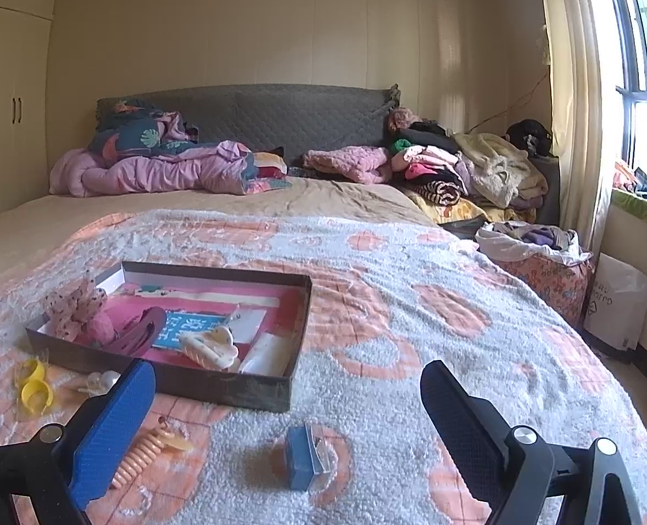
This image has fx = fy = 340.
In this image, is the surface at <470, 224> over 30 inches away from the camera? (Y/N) Y
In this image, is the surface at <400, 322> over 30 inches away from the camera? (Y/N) N
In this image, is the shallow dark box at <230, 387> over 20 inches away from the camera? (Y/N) N
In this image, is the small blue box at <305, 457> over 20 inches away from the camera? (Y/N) N
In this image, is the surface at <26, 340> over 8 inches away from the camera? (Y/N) Y
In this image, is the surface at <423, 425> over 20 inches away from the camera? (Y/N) N
